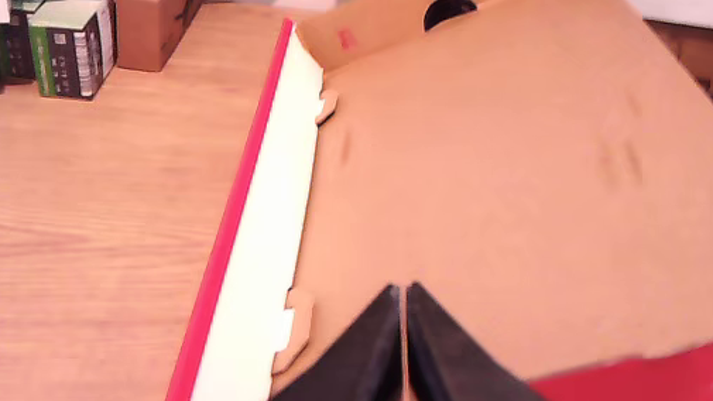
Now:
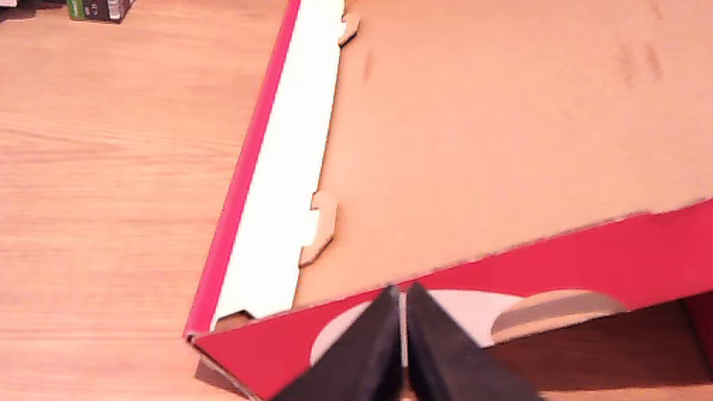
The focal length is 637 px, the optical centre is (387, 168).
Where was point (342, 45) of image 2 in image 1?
[319, 125]
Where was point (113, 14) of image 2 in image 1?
[85, 91]
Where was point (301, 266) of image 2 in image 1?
[274, 374]
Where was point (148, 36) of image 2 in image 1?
[121, 113]
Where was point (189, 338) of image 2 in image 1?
out of view
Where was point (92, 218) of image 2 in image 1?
[52, 320]
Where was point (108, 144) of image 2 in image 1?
[73, 235]
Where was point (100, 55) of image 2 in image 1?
[70, 135]
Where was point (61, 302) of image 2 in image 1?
out of view
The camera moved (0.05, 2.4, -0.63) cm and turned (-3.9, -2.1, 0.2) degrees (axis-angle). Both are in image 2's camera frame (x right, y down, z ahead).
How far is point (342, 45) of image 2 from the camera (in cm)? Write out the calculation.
In image 1: (319, 125)
Lens distortion: small
With the camera's turn undone = (319, 125) rotated by (3.9, 2.1, -0.2) degrees = (342, 82)
Disparity in y = 82 − 45 = 37 px
Pixels from centre = 82 − 168 = -86 px
Depth = (focal length × move down − pixels from centre × move ahead) / disparity = (637 × 2.4 − (-86) × (-0.63)) / 37 = (1528.8 − 54.18) / 37 = 1474.62 / 37 = 39.9 cm
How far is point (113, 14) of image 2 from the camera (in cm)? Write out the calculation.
In image 1: (85, 91)
Lens distortion: small
With the camera's turn undone = (85, 91) rotated by (3.9, 2.1, -0.2) degrees = (110, 49)
Disparity in y = 49 − 14 = 35 px
Pixels from centre = 49 − 168 = -119 px
Depth = (focal length × move down − pixels from centre × move ahead) / disparity = (637 × 2.4 − (-119) × (-0.63)) / 35 = (1528.8 − 74.97) / 35 = 1453.83 / 35 = 41.5 cm
